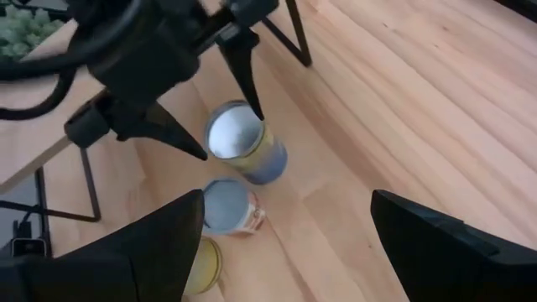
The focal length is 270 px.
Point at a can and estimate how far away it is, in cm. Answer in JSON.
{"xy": [243, 143], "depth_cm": 27.8}
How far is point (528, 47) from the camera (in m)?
0.307
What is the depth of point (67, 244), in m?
0.424
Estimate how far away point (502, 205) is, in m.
0.262
